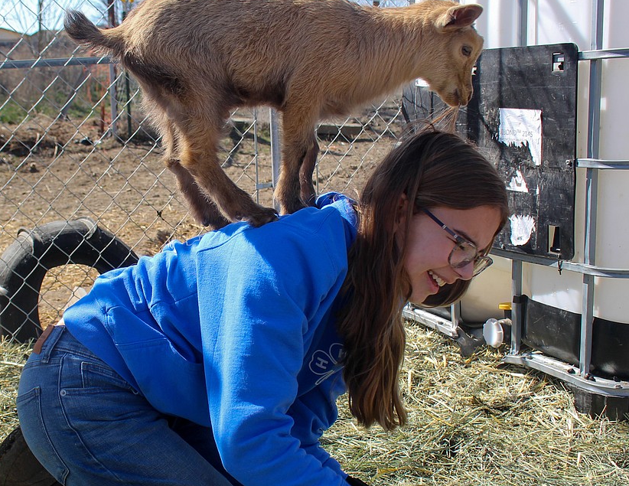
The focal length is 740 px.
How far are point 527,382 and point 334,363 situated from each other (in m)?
1.59

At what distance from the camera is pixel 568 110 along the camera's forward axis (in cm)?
282

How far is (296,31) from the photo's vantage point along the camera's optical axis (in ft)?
7.44

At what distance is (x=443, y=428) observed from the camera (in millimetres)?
2897

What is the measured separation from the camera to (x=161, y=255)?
2035 mm

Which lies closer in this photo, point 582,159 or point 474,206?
point 474,206

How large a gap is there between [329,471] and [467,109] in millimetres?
2125

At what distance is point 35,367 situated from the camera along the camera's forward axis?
199 centimetres

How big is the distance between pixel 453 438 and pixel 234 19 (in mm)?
1750

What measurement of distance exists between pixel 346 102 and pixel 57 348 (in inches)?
45.8

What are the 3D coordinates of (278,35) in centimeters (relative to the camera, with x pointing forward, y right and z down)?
(223, -11, -62)

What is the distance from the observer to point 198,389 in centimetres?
195

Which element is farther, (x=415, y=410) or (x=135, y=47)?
(x=415, y=410)

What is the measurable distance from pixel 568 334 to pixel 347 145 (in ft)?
22.6

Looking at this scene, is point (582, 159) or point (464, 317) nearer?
point (582, 159)

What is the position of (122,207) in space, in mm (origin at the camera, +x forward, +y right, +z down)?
(6950, -1786, -326)

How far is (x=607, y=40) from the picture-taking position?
2.68 meters

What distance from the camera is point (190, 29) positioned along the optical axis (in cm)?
214

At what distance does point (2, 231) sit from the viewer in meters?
6.36

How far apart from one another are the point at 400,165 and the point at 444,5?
44.4 inches

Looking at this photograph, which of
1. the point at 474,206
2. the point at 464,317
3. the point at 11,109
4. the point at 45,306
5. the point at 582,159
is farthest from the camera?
the point at 11,109

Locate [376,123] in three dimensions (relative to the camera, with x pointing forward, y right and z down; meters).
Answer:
(11.45, 0.96, -1.83)

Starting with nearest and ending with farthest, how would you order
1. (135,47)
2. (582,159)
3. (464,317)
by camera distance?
(135,47) < (582,159) < (464,317)
